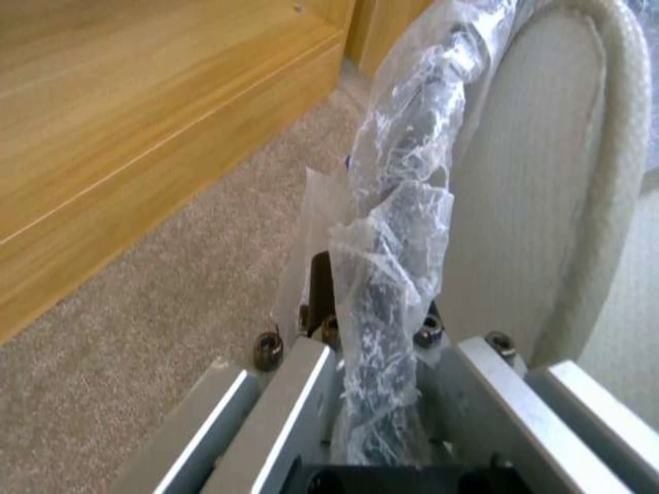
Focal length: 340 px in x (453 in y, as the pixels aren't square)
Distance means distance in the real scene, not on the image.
1. Please compute the straight-line distance between the spot at (53,29) and the spot at (95,66).
about 5.7 centimeters
2. What's the distance to the spot at (295,64) from the camera position?
about 43.7 centimeters
3. What's the camera depth reading for the spot at (42,98)?
about 29.7 centimeters
4. Say whether the spot at (270,75) is located less than 30 centimeters from the camera that shot this.
no
5. What's the z-distance of the spot at (95,66) from the camera?
about 33.0 centimeters
6. Compute the depth of the spot at (53,29) in camera coordinates.
about 33.7 centimeters
7. Tell me how far into the scene the spot at (45,458) sits, measured from the camera.
about 24.7 centimeters
